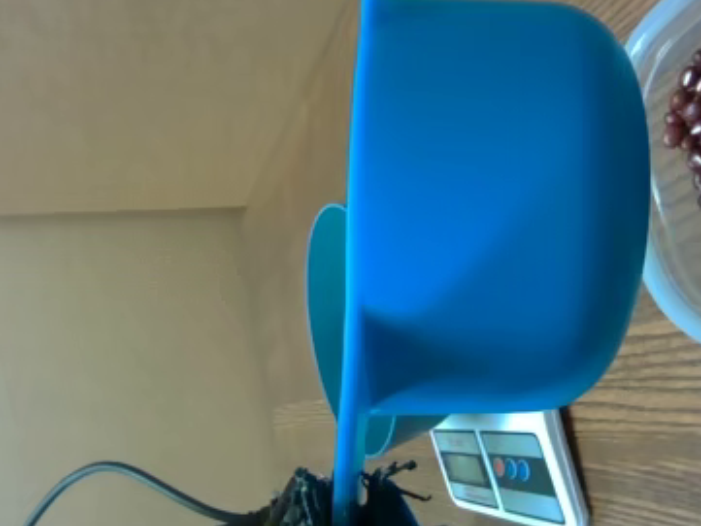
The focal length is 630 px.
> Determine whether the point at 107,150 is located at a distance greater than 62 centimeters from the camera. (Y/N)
Y
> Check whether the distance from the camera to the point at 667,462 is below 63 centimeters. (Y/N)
Y
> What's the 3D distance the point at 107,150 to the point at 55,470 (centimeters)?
54.5 centimeters
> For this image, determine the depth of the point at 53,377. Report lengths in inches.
40.8 inches
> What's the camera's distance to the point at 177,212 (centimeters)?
113.1 centimeters
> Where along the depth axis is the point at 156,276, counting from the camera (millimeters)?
1126 millimeters
